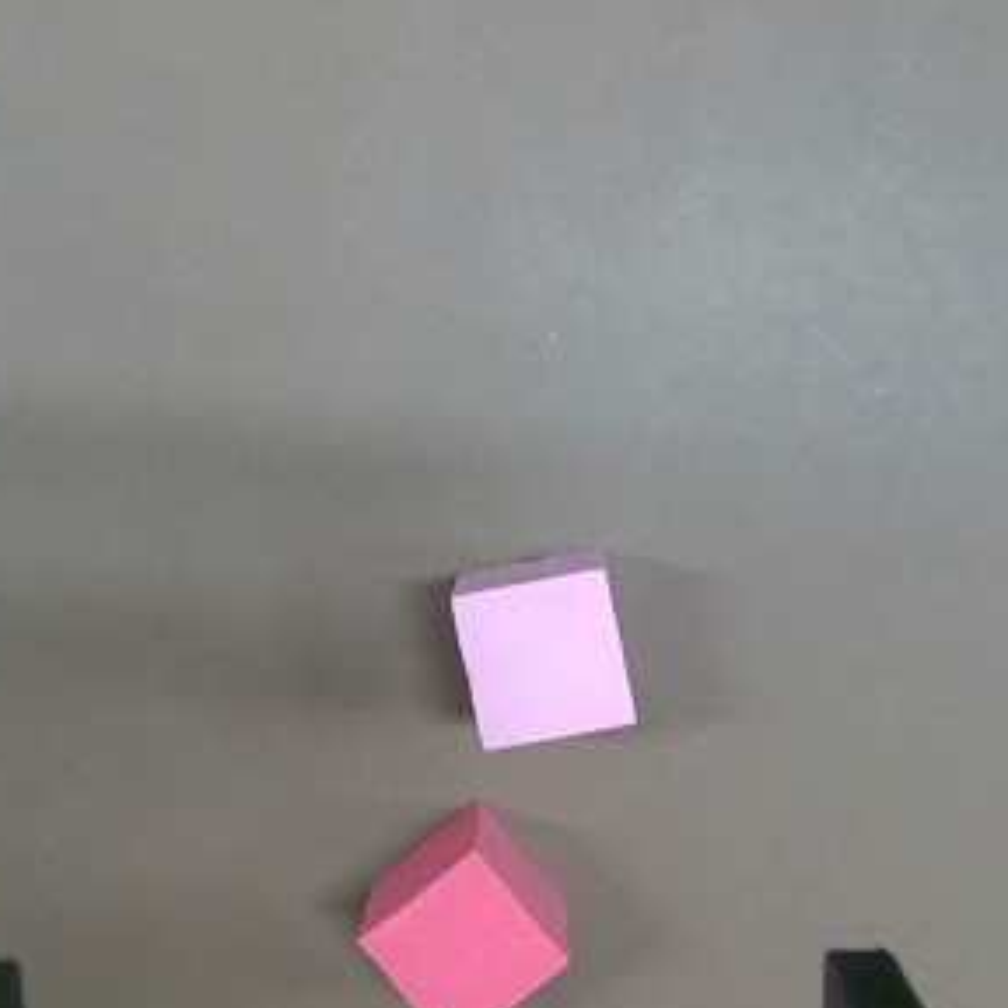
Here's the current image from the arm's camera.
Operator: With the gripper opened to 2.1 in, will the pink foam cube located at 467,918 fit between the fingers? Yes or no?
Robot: No
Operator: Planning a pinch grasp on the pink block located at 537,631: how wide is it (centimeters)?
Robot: 5.8 cm
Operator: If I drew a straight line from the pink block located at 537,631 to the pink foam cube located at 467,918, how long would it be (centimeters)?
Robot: 11.5 cm
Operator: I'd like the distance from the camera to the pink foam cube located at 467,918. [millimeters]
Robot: 518 mm
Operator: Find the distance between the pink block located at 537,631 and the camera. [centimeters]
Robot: 51.0 cm
